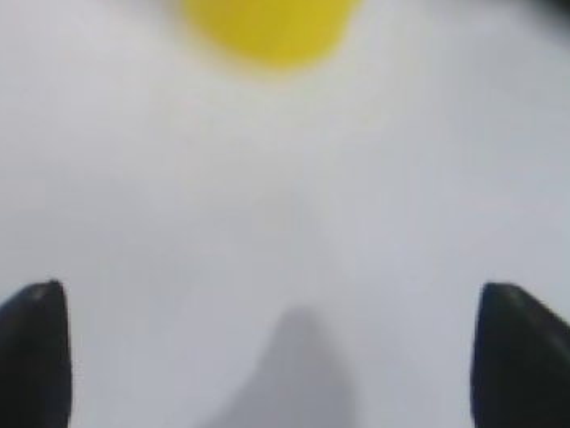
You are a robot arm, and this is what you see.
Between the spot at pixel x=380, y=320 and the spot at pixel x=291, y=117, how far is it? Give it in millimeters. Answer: Roughly 49 millimeters in a straight line.
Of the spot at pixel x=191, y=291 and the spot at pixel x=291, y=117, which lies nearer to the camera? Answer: Should be the spot at pixel x=191, y=291.
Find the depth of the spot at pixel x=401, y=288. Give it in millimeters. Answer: Estimated at 158 millimeters.
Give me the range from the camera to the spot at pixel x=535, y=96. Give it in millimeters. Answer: The spot at pixel x=535, y=96 sits about 191 millimeters away.
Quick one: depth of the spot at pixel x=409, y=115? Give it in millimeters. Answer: It's about 181 millimeters away.
